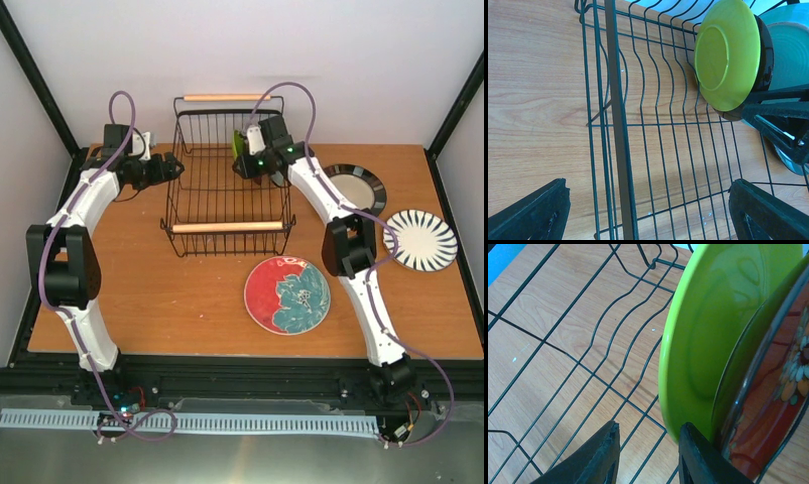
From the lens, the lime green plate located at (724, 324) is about 10.9 centimetres away.
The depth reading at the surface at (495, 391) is 30.2 centimetres.
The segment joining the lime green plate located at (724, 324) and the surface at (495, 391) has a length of 34.7 centimetres.
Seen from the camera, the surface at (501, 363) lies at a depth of 32.0 centimetres.
